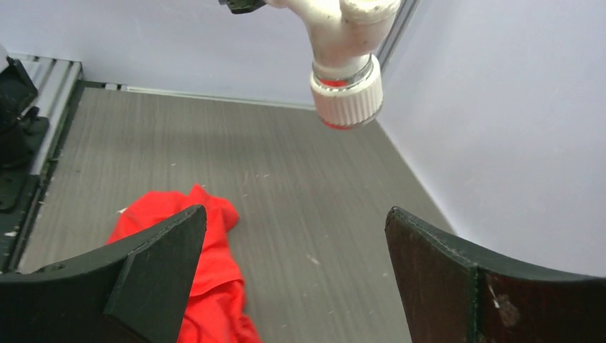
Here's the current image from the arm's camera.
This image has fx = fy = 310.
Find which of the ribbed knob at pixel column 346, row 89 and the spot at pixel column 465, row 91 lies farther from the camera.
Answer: The spot at pixel column 465, row 91.
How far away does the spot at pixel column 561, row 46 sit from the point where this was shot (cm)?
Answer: About 47.8 centimetres.
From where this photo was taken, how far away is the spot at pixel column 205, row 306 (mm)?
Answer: About 355 millimetres.
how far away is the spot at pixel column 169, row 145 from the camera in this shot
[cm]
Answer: About 56.9 centimetres.
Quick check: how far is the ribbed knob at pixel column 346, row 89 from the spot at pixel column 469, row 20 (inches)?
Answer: About 25.0 inches.
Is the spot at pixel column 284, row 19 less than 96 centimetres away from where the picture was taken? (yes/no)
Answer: Yes.
